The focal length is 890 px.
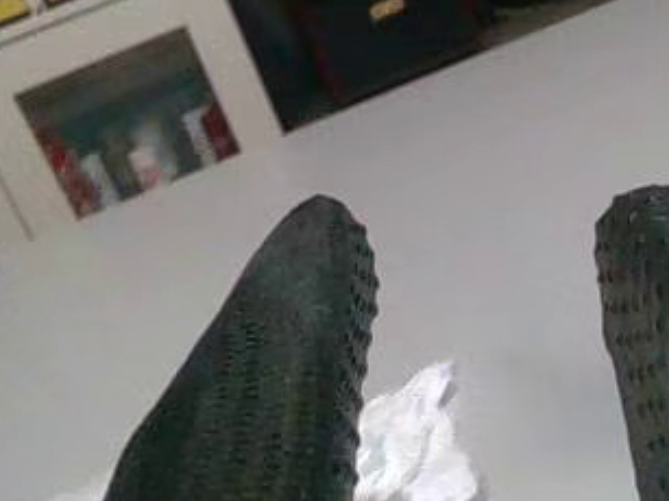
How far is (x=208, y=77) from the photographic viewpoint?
114.3cm

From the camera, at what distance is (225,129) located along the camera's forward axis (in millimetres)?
1200

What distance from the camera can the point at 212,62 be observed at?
112.6 cm

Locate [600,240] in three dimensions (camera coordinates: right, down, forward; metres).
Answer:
(0.031, -0.001, 0.099)

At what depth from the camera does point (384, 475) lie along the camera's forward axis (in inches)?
10.62

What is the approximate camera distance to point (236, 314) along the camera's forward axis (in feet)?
0.251

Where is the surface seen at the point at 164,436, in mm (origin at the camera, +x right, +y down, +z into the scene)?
(-12, 14, 67)

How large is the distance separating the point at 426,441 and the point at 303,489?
228mm

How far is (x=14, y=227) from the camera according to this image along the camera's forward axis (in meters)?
1.136

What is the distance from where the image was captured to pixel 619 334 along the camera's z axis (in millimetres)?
93

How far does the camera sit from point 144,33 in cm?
109.9

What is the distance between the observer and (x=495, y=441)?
0.278 metres

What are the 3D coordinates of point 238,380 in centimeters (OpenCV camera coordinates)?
(-0.7, 1.0, 6.9)
